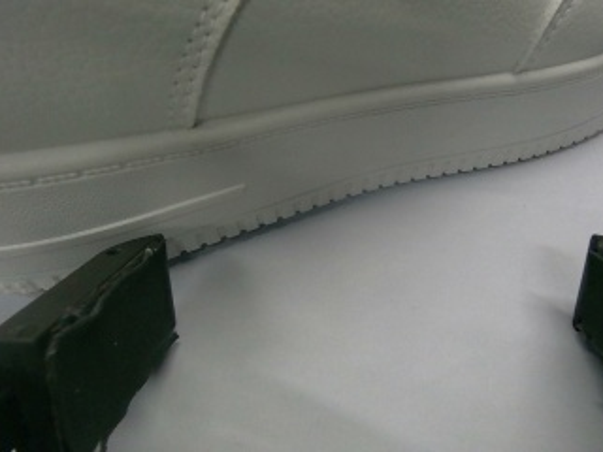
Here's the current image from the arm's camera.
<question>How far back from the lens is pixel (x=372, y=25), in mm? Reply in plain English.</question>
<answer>In this image, the depth of pixel (x=372, y=25) is roughly 75 mm.</answer>
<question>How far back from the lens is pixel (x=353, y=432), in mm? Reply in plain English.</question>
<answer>In this image, the depth of pixel (x=353, y=432) is roughly 84 mm.</answer>
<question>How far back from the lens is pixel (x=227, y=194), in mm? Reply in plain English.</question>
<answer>In this image, the depth of pixel (x=227, y=194) is roughly 95 mm.</answer>
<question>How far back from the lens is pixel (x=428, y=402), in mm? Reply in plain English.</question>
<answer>In this image, the depth of pixel (x=428, y=402) is roughly 86 mm.</answer>
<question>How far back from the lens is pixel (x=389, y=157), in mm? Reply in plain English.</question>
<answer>In this image, the depth of pixel (x=389, y=157) is roughly 103 mm.</answer>
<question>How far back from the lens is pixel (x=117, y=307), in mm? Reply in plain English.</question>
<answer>In this image, the depth of pixel (x=117, y=307) is roughly 67 mm.</answer>
